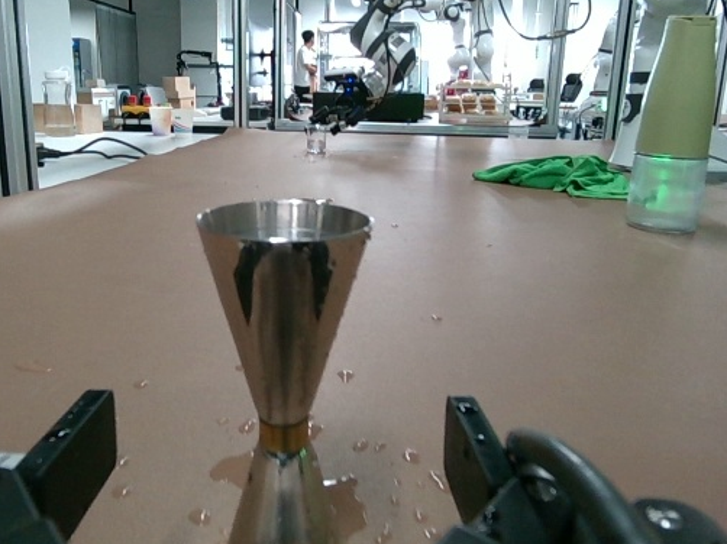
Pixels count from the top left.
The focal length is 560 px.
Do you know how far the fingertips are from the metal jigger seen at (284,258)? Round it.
6 centimeters.

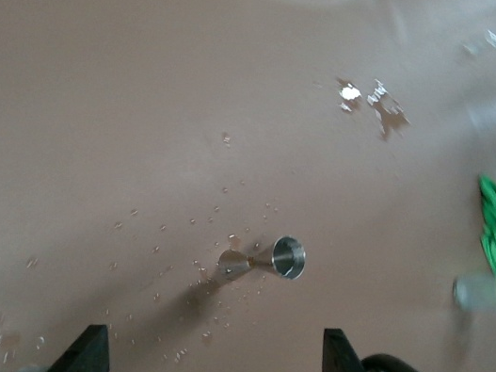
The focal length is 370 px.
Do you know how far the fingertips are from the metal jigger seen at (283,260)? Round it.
24 centimeters.

